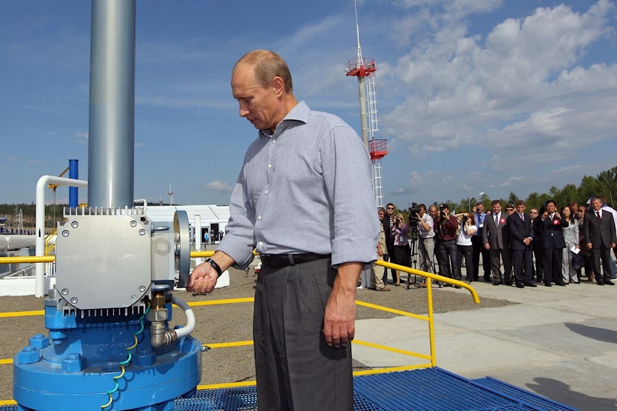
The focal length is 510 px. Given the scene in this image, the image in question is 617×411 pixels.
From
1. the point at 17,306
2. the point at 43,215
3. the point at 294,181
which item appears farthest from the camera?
the point at 17,306

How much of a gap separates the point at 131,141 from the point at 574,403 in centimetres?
347

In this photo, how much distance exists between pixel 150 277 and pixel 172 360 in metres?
0.40

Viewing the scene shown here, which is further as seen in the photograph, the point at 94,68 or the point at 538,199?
the point at 538,199

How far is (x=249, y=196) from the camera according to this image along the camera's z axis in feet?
6.91

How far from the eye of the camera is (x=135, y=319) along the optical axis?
1883 millimetres

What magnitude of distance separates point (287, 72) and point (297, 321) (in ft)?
3.03

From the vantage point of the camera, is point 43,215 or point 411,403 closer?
point 411,403

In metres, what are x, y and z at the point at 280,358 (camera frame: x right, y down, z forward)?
(-0.10, 0.56, 1.85)

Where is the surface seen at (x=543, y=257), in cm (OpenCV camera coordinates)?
(477, 105, 1027)

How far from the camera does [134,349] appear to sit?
74.2 inches

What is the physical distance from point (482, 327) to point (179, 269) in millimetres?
5351

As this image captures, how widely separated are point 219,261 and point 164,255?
0.39 meters

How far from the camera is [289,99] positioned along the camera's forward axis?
6.43 ft

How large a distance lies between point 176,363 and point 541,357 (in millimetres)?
4107

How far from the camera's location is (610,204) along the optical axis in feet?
144

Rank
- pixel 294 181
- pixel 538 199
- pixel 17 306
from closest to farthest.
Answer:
1. pixel 294 181
2. pixel 17 306
3. pixel 538 199

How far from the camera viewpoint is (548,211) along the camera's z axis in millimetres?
10227

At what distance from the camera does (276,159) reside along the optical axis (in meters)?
1.91

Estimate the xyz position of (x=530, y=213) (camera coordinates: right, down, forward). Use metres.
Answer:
(4.79, 0.18, 10.91)

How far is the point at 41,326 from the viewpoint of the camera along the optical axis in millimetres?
6820

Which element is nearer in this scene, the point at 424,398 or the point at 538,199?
the point at 424,398

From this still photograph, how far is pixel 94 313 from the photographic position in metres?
1.77
